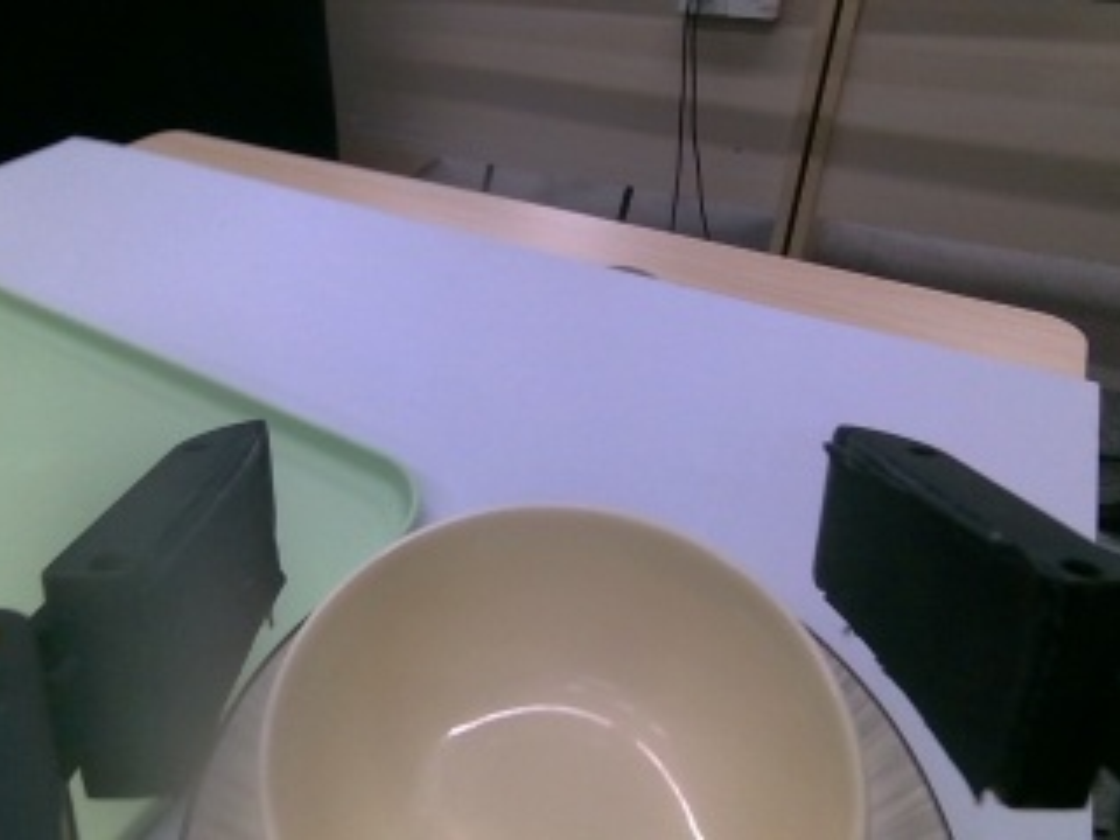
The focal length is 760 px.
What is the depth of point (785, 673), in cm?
17.4
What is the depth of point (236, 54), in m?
1.245
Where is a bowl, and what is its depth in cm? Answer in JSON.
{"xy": [547, 680], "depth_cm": 21.5}
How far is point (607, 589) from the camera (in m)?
0.205
